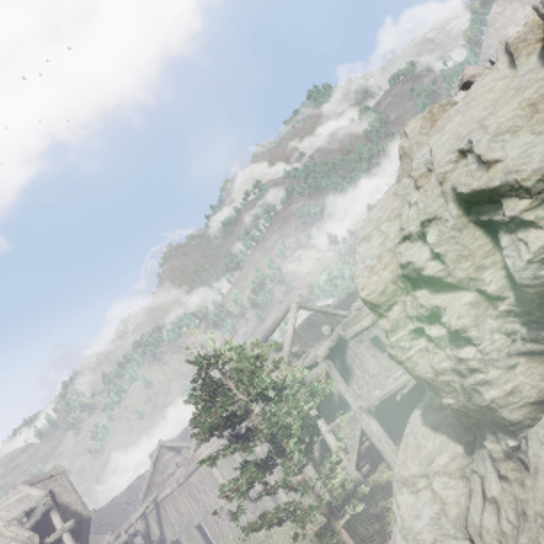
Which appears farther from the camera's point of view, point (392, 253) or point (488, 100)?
point (392, 253)

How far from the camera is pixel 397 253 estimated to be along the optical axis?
362 inches

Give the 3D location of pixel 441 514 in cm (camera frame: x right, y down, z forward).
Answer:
(283, 391, 1017)

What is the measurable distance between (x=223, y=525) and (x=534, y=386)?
33.4 meters

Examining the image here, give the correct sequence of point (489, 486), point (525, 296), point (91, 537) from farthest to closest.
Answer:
point (91, 537) > point (489, 486) > point (525, 296)

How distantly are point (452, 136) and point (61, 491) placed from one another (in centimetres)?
2996

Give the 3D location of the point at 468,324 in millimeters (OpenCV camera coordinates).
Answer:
(2533, 604, 7524)

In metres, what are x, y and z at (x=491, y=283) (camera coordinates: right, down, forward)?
(2.76, 0.08, 7.27)

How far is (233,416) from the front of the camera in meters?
16.8

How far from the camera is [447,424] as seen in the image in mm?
10789

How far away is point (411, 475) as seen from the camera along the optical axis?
1106 cm

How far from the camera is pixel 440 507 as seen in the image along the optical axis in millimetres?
10233

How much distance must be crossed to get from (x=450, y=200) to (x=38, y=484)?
29728 mm

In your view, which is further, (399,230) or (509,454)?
(399,230)

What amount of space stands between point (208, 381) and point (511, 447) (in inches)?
413

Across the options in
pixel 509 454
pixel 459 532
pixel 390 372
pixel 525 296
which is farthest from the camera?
pixel 390 372

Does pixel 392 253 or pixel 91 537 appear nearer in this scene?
pixel 392 253

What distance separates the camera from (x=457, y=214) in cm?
741

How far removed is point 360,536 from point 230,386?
269 inches

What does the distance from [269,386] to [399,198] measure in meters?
8.79

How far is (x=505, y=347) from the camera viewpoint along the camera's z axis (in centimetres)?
738

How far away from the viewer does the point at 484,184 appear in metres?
6.56

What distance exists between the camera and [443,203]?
7.53 metres
